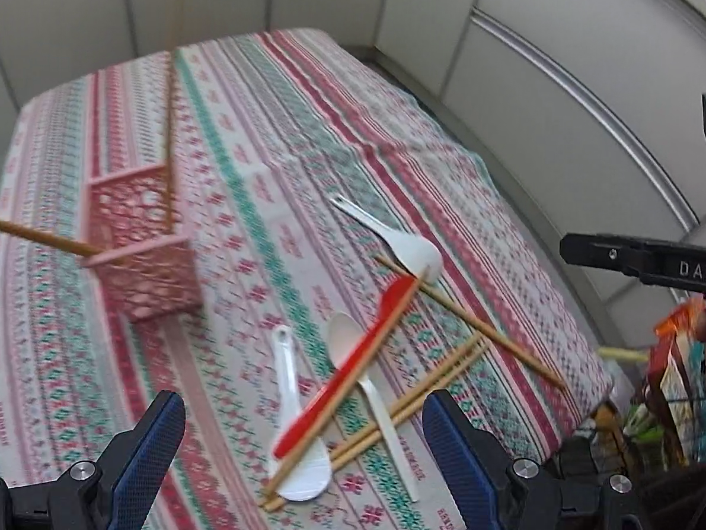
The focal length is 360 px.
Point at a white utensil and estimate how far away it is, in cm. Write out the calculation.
Position in the image: (414, 253)
Endpoints: (334, 205), (441, 270)
Apparent size = √((441 - 334)² + (270 - 205)²) = 125 px
Physical size ≈ 12.6 cm
Distance from the camera = focal length · physical size / apparent size = 360 · 12.6 / 125 = 36.3 cm
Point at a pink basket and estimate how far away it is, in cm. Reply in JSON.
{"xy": [144, 269], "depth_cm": 22.5}
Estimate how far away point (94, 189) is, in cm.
22.6
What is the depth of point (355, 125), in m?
0.441
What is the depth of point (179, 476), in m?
0.233
